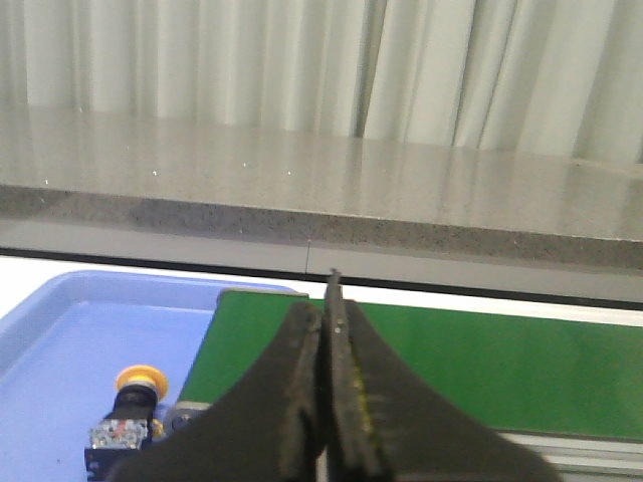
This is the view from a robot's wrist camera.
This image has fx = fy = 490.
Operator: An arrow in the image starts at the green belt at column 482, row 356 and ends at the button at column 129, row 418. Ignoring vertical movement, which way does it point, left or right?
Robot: Left.
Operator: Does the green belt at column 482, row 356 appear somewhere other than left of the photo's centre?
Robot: Yes.
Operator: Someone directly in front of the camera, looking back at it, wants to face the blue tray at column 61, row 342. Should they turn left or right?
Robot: Right.
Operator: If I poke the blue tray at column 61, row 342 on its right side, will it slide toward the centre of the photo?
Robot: No.
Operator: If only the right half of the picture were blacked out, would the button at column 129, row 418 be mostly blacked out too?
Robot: No.
